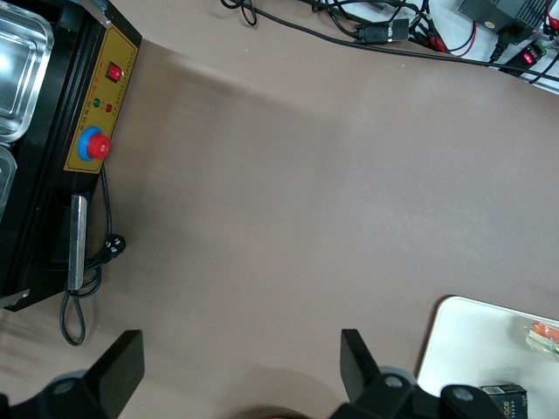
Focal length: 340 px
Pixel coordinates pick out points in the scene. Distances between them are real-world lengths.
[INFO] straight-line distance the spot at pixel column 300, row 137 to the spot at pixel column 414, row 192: 21.8 cm
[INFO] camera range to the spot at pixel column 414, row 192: 58.5 cm
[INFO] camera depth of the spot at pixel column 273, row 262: 58.6 cm
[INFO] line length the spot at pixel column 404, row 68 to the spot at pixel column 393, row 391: 58.9 cm
